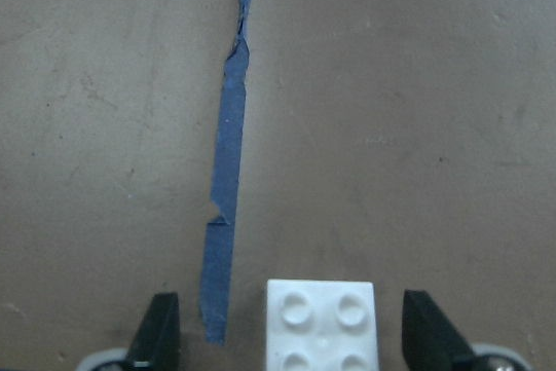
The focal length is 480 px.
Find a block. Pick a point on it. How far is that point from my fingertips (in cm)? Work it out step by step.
Where the fingertips would meet: pixel (289, 312), depth ≈ 16.0 cm
Block: pixel (321, 340), depth ≈ 13.6 cm
Ahead = object depth − fingertip depth = 13.6 − 16.0 = -2.4 cm
Right of the fingertips ≈ 0.7 cm
Down from the fingertips ≈ -0.1 cm
Total distance = √(ahead² + right² + down²) = √((-2.4)² + 0.7² + (-0.1)²) = 2.5 cm
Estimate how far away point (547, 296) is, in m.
0.163
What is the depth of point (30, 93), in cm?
19.3
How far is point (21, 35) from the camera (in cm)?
20.5
